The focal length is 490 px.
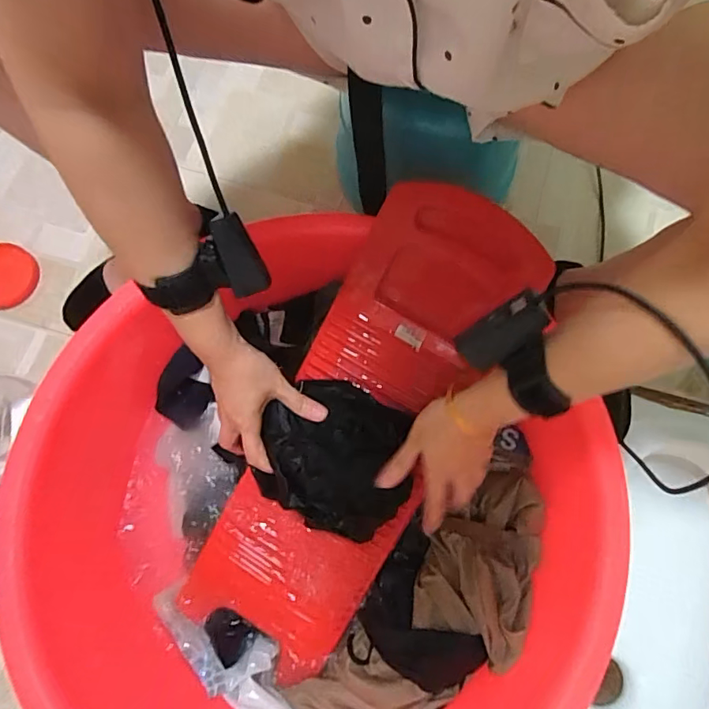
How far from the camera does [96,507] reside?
1.910ft

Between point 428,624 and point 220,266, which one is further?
point 428,624

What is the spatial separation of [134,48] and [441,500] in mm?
451

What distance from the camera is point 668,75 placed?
0.32 meters

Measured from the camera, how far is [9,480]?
495 millimetres

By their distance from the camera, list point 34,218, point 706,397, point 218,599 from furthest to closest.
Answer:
point 34,218 → point 706,397 → point 218,599

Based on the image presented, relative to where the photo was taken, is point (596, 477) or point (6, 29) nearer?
point (6, 29)

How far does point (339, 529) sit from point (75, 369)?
0.32 metres

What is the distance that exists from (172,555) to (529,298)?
1.738 feet

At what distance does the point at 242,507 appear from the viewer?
22.71 inches

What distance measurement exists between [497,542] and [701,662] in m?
0.47

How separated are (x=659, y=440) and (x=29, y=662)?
814 millimetres

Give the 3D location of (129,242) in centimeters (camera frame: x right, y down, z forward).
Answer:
(-16.5, -8.4, 37.3)

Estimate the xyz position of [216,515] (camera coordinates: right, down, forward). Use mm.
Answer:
(-160, 189, 607)

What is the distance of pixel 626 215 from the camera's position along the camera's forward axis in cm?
72.1

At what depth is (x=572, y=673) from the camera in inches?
17.00

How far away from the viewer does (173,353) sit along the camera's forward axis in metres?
0.65

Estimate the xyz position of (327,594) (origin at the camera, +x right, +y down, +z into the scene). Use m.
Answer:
(-0.027, 0.262, 0.558)

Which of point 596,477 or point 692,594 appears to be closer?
point 596,477

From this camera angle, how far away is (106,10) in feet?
0.97

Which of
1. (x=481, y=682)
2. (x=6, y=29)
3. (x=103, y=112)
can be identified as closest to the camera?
(x=6, y=29)

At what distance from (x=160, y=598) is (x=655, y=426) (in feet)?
2.39

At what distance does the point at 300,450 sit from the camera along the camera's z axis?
1.609 feet
